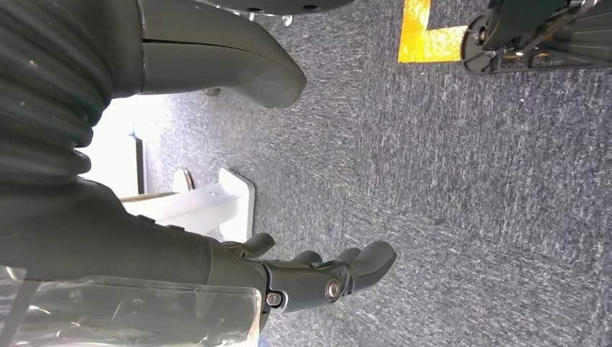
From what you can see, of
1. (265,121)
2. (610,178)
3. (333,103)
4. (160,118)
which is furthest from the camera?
(160,118)

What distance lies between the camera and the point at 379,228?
2.608ft

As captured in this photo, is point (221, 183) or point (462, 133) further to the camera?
point (221, 183)

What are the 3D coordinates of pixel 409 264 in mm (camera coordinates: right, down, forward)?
(248, 205, 735)

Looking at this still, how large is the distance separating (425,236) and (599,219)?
11.69 inches

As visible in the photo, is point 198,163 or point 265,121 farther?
point 198,163

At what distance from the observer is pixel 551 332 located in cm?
52.5

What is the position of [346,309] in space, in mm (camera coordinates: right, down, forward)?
(125, 393, 924)

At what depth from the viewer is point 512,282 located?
56.2cm

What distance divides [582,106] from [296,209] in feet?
2.584

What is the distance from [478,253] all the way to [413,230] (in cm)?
14.6

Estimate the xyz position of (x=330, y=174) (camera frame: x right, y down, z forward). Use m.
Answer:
(0.077, -0.009, 0.919)

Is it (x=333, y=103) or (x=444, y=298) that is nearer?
(x=444, y=298)

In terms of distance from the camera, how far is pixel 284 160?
110.3 cm

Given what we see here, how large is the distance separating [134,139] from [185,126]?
1.374 metres

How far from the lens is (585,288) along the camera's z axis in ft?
1.583

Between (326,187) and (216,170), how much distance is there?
2.787 feet

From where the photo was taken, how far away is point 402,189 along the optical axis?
728 millimetres

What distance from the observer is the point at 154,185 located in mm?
2745

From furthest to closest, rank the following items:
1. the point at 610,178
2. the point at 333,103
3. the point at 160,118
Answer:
the point at 160,118 → the point at 333,103 → the point at 610,178

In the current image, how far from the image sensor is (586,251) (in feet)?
1.564

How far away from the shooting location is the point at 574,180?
479 millimetres

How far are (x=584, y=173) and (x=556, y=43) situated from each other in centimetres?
19.9
